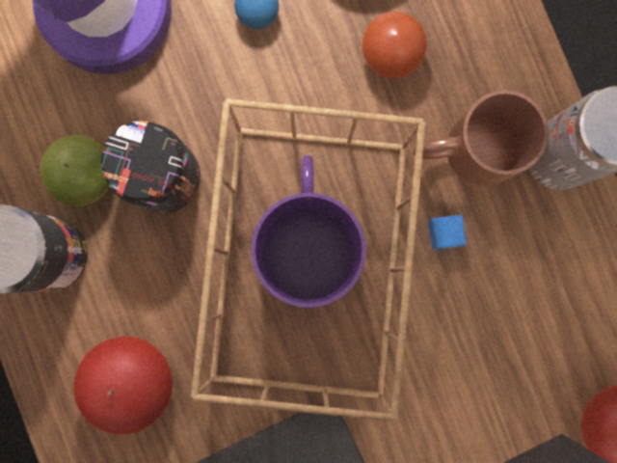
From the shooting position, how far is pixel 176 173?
605 mm

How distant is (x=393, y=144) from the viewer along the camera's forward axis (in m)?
0.699

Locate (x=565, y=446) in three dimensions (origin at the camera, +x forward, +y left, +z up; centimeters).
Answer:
(54.4, -17.9, -15.0)

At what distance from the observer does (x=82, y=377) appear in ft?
2.058

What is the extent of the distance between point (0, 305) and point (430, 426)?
39.7 centimetres

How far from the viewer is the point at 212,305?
2.282 ft

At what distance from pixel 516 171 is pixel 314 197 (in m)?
0.167

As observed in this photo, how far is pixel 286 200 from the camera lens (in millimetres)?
591

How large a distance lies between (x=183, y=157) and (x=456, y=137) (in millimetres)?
222

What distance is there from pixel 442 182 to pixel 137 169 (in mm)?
272

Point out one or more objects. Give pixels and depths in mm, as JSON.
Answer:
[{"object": "ball", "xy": [393, 44], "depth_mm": 654}, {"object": "mug", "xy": [494, 139], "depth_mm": 701}]

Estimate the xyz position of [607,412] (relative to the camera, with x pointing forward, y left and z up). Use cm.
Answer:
(63.4, -24.4, -14.7)

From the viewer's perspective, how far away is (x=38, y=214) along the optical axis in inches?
24.03

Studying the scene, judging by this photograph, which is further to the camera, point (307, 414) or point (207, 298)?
point (307, 414)

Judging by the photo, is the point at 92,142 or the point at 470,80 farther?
the point at 470,80

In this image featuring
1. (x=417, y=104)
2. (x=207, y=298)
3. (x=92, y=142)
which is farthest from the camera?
(x=417, y=104)

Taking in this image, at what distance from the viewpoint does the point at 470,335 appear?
2.277ft

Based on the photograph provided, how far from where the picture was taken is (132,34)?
2.216ft
